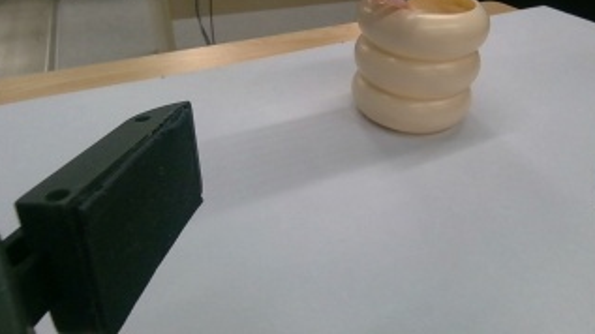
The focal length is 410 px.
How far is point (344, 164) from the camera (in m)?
0.298
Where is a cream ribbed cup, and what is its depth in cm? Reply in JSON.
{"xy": [421, 38], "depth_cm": 28.5}
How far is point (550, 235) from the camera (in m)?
0.251
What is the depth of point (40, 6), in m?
2.509
